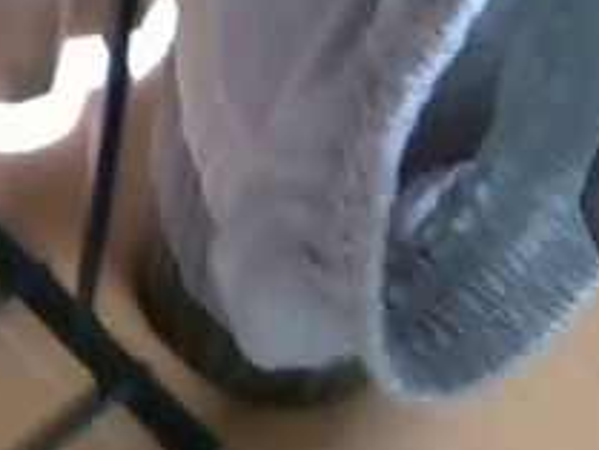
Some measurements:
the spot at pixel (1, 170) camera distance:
1004 millimetres.
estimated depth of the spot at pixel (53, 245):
985 millimetres.
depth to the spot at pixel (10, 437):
866 millimetres.
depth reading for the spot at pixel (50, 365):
920 millimetres.
